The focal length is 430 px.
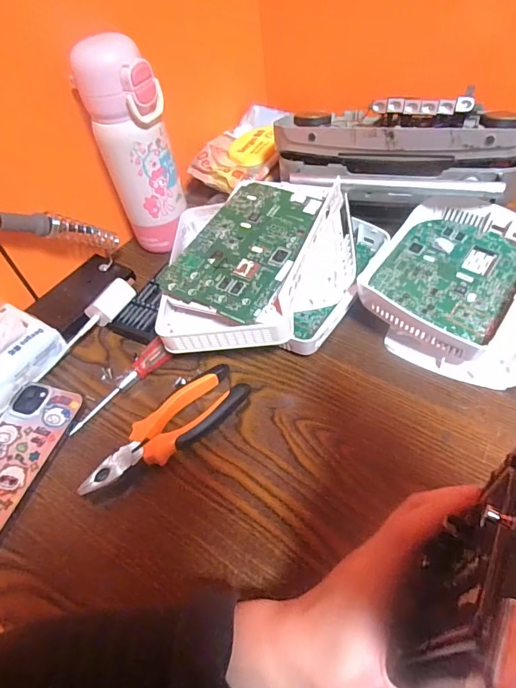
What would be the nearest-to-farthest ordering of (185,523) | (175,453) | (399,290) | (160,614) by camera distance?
(160,614) < (185,523) < (175,453) < (399,290)

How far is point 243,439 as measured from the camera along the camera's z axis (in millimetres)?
368

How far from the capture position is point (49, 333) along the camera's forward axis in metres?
0.423

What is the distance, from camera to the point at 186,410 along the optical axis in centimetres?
39.5

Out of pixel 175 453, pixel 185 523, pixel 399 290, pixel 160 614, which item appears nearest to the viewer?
pixel 160 614

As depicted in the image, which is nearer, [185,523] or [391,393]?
[185,523]

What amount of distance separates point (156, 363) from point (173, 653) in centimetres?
23.4

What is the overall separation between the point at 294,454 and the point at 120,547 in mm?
153

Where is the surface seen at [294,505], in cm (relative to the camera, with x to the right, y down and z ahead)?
(2.8, 12.5, 33.0)

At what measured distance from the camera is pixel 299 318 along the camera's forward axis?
42.4 cm

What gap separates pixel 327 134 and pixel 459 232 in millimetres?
175

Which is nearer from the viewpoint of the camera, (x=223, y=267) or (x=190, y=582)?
(x=190, y=582)

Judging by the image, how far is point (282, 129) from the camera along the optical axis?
480 mm

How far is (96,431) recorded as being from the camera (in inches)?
15.40

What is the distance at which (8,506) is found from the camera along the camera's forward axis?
34.7 centimetres

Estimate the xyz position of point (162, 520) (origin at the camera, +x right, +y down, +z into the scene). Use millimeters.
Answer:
(-75, 138, 335)

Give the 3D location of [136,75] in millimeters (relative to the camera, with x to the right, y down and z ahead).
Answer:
(-110, -242, 385)

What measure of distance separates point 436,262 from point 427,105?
0.529ft

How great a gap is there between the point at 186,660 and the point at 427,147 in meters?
0.493

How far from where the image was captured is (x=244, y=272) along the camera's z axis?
387 millimetres

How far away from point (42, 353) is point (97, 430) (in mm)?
99

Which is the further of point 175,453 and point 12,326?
point 12,326

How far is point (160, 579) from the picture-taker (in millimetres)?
310
